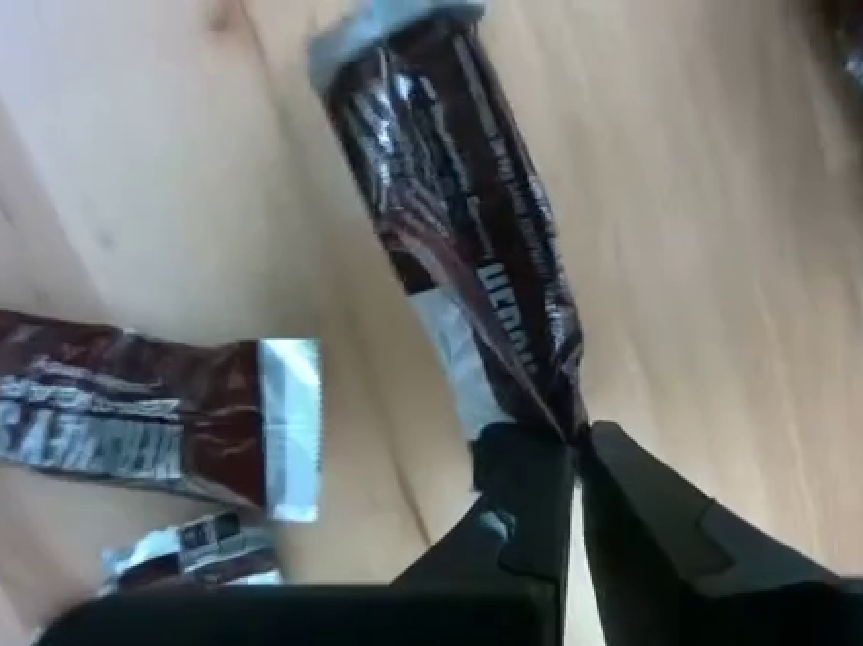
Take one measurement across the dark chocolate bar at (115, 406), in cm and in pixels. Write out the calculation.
Actual size ≈ 2.6 cm
Opposite edges: (109, 481), (123, 331)
Apparent size = sqrt((123 - 109)^2 + (481 - 331)^2) = 151 px
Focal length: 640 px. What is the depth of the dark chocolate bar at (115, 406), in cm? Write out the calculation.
Distance = focal length * actual size / apparent size = 640 * 2.6 / 151 = 11.0 cm
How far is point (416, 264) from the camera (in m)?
0.098
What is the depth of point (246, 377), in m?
0.109
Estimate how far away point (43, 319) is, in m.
0.114
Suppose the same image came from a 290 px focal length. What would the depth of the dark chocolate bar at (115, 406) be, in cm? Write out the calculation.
Distance = focal length * actual size / apparent size = 290 * 2.6 / 151 = 5.0 cm
